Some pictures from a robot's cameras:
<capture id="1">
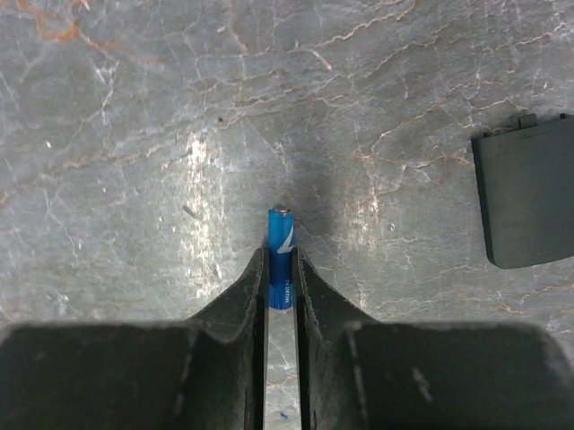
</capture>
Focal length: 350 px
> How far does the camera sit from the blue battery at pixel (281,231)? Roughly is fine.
0.14 m.
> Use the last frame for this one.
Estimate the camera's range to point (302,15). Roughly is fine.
0.13 m.
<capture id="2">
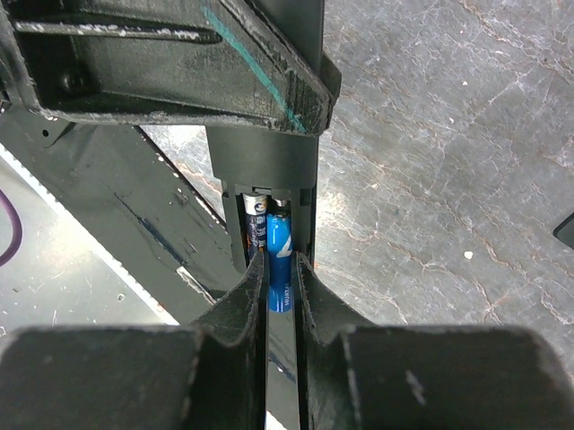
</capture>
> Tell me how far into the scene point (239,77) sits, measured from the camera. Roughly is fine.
0.09 m.
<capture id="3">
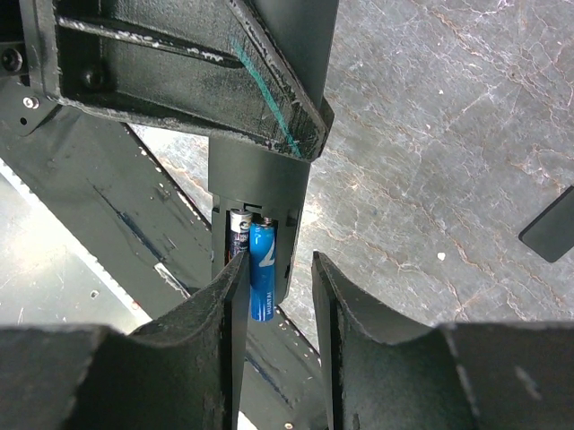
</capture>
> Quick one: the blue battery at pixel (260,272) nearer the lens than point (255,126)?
No.
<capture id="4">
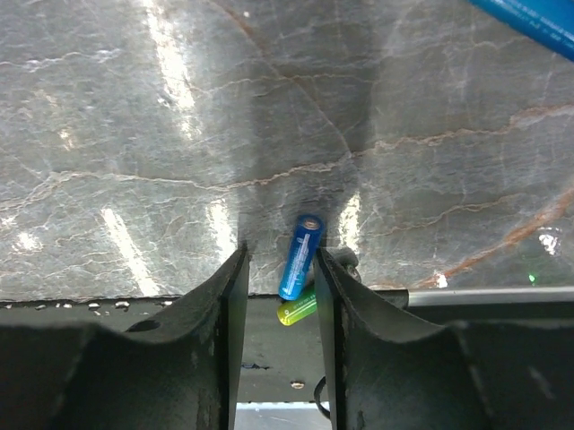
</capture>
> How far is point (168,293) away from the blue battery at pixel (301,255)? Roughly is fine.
0.07 m.
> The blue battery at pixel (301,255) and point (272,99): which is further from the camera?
The blue battery at pixel (301,255).
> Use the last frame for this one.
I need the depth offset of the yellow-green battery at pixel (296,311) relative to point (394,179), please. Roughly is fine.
0.04 m.
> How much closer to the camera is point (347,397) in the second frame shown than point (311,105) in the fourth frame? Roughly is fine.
0.06 m.
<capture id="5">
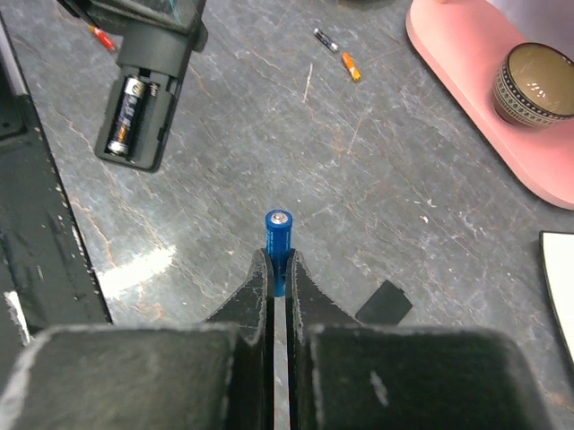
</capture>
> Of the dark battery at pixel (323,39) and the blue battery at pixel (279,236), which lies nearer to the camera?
The blue battery.
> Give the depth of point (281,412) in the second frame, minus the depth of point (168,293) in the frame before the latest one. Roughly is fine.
0.21 m.
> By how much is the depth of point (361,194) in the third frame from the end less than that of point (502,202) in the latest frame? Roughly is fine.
0.15 m.
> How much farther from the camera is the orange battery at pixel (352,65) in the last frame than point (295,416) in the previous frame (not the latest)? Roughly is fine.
0.21 m.
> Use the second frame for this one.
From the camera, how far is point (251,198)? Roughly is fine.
0.13 m.
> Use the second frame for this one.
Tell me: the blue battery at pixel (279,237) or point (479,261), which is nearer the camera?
The blue battery at pixel (279,237).
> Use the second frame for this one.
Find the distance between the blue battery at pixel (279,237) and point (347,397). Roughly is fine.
0.10 m.
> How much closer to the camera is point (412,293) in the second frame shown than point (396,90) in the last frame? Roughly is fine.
0.17 m.
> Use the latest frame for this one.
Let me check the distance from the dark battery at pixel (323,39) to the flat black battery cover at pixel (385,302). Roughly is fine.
0.36 m.
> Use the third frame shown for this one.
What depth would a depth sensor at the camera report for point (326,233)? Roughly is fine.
0.31 m.
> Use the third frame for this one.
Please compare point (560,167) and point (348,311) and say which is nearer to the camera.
Point (348,311).
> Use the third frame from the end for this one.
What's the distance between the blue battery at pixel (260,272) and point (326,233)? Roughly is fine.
0.17 m.
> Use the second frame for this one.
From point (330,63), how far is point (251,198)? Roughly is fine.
0.05 m.
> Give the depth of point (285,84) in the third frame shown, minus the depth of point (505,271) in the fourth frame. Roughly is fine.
-0.05 m.
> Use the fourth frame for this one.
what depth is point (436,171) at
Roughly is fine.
0.12 m.
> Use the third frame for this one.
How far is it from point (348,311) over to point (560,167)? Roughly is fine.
0.28 m.
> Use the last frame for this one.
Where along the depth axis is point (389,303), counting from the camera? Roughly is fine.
0.37 m.
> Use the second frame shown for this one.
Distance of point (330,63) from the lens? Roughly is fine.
0.11 m.
